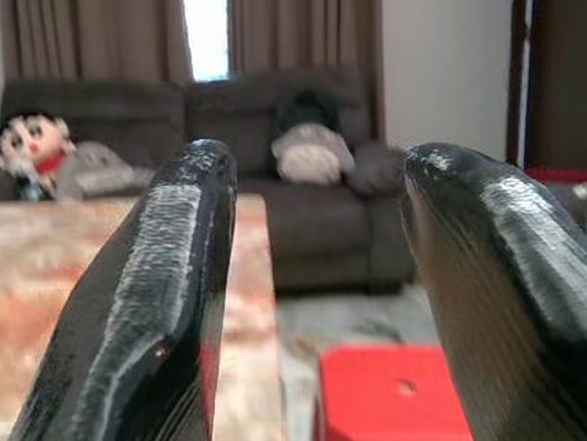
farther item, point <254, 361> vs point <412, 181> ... point <254, 361>
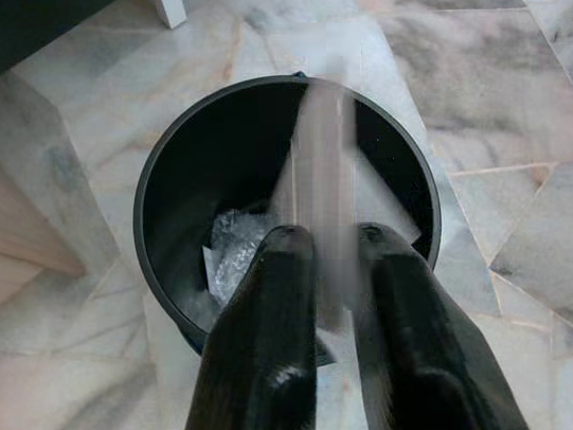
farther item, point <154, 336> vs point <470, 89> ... point <470, 89>
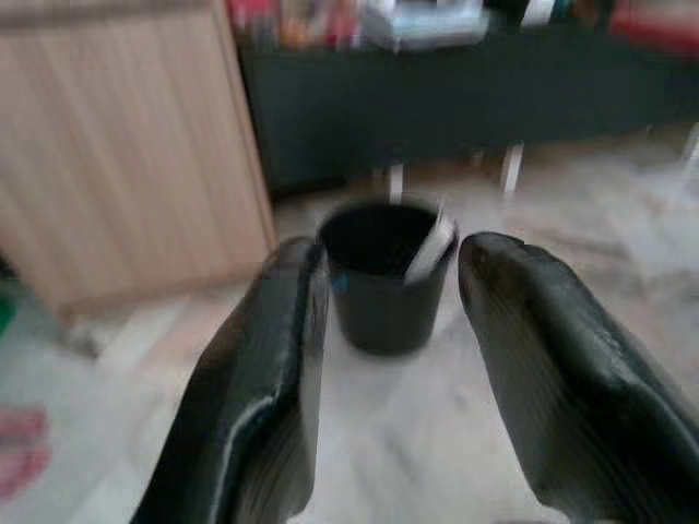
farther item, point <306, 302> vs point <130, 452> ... point <130, 452>
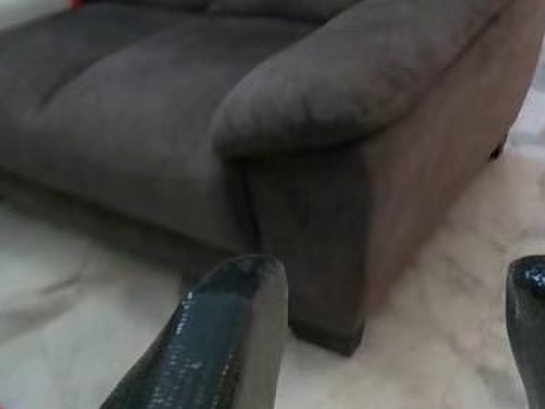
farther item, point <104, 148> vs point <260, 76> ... point <104, 148>
